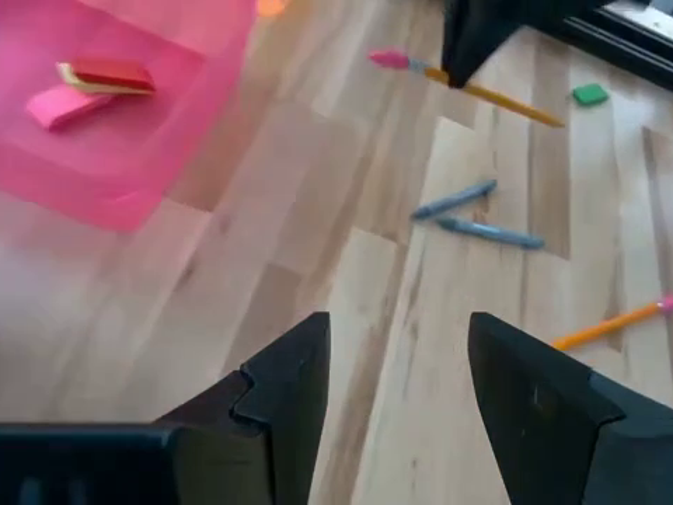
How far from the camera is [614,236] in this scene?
14.75 inches

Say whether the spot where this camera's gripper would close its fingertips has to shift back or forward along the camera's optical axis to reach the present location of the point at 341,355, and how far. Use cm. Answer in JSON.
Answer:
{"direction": "forward", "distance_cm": 16.6}

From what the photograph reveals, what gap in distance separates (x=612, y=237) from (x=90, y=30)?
44.5 centimetres

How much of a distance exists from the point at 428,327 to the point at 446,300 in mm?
25

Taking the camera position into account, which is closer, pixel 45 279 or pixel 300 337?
pixel 300 337

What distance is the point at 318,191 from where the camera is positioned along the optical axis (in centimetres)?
32.7

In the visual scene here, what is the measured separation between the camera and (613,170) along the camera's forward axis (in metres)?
0.416

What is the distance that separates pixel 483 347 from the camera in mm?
92

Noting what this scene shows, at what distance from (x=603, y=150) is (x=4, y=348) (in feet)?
1.611

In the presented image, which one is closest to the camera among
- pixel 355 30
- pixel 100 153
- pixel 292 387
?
pixel 292 387

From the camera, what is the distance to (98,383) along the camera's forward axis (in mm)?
240

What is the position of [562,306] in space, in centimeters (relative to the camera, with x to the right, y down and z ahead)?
(16.9, 4.0, 32.8)

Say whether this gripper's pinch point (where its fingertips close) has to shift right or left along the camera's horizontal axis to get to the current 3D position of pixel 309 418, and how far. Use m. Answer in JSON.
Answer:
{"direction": "left", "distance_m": 0.022}

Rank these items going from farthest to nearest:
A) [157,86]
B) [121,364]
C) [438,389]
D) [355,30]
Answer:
[355,30] → [157,86] → [438,389] → [121,364]

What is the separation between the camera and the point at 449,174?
0.364 m

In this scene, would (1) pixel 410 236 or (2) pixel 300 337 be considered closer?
(2) pixel 300 337

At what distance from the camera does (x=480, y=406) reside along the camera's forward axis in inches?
3.74

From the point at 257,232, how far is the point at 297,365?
231 mm

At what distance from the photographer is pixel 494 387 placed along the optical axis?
0.286 ft

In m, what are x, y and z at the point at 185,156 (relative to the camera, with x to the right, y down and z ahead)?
(-0.100, -0.064, 0.311)

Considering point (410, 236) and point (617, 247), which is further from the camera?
point (617, 247)

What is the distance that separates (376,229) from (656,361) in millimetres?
234

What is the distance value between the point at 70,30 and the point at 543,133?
1.308ft

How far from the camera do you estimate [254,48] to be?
0.380m

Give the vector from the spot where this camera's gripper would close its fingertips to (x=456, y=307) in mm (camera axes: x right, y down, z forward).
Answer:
(65, 18, 199)

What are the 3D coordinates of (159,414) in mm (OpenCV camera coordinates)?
(-91, 84, 239)

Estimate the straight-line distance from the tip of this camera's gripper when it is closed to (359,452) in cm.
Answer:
16.9
